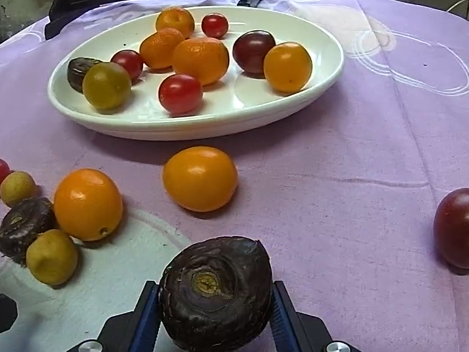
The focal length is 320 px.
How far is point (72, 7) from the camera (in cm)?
46.0
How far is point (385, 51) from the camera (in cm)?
27.9
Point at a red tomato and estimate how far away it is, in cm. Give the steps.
Pixel: (181, 92)
Opposite edges: (158, 94), (202, 94)
Apparent size = 202 − 158 = 44 px
Physical size ≈ 3.0 cm
Distance from the camera = focal length × physical size / apparent size = 320 × 3.0 / 44 = 21.8 cm
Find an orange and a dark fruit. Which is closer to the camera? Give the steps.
Orange: pixel (201, 176), depth ≈ 15.6 cm
Dark fruit: pixel (215, 287), depth ≈ 10.8 cm
Comparison: 10.8 < 15.6
Answer: dark fruit
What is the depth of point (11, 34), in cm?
112.1
